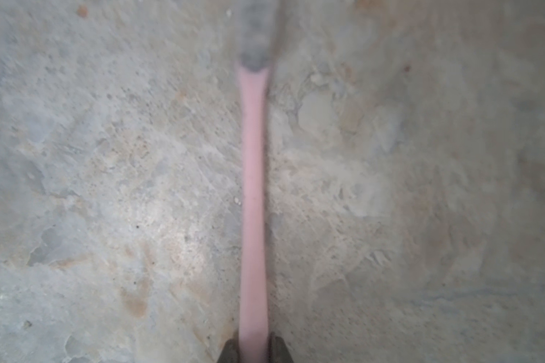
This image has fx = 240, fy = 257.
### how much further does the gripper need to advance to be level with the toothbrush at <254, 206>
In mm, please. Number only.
14

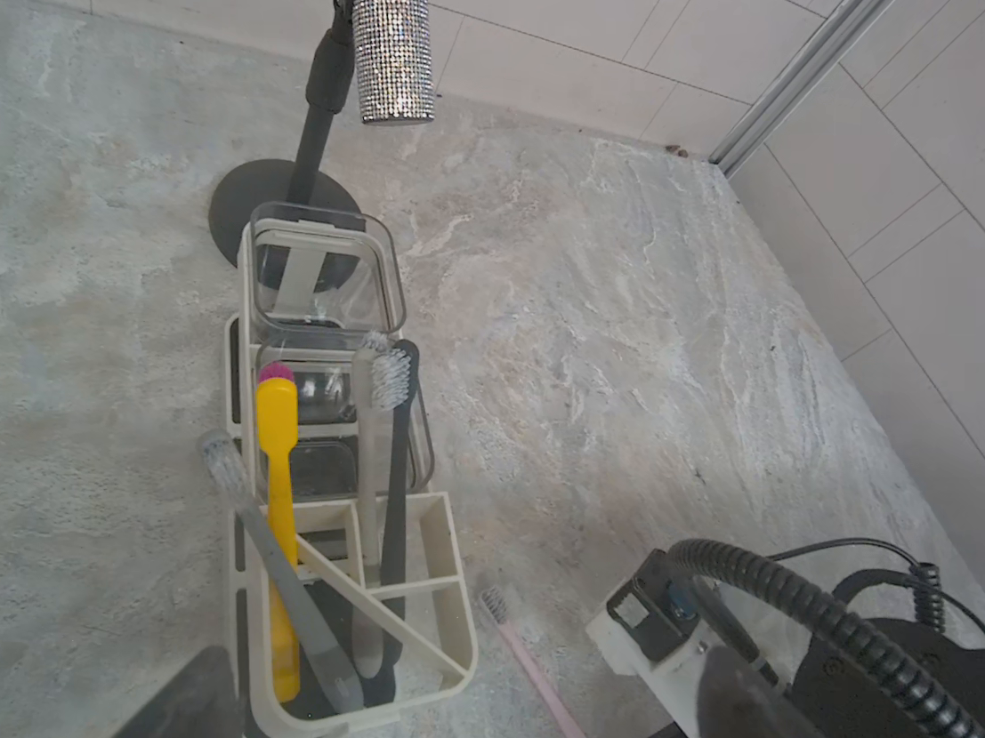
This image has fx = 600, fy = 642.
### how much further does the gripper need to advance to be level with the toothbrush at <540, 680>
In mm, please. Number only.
156

